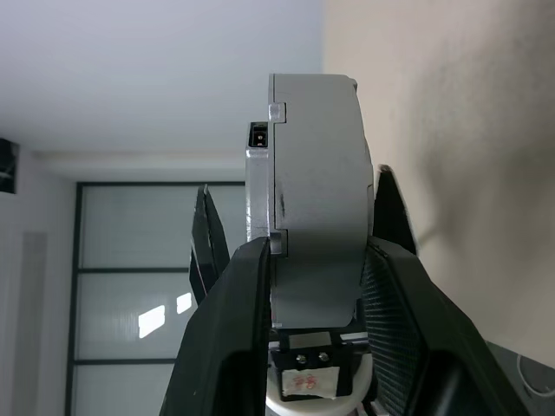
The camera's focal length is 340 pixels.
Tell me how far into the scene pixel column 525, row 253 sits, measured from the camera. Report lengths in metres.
around 0.149 metres
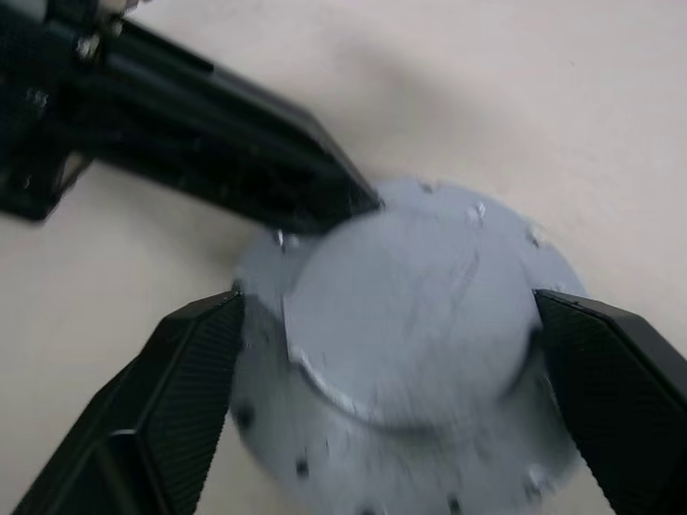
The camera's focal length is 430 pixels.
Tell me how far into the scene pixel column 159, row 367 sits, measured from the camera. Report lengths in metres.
around 0.063 metres
